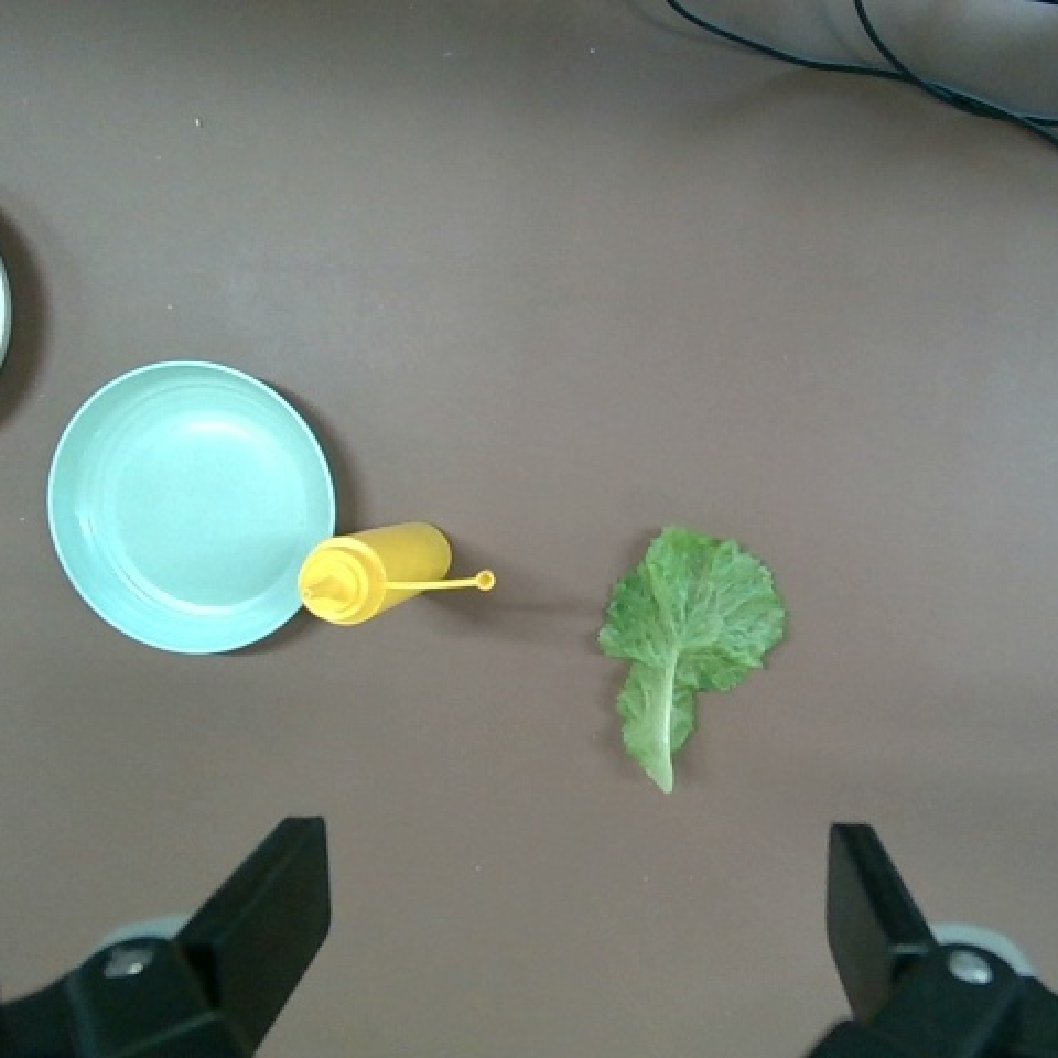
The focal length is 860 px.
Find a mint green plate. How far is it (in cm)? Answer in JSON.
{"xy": [188, 474], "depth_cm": 58.9}
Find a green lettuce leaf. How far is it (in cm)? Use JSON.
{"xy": [697, 611], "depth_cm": 57.8}
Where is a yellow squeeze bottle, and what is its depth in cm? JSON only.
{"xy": [360, 574], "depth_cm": 44.7}
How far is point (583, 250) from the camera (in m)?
0.58
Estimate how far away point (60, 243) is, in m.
0.59
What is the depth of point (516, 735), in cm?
60.6
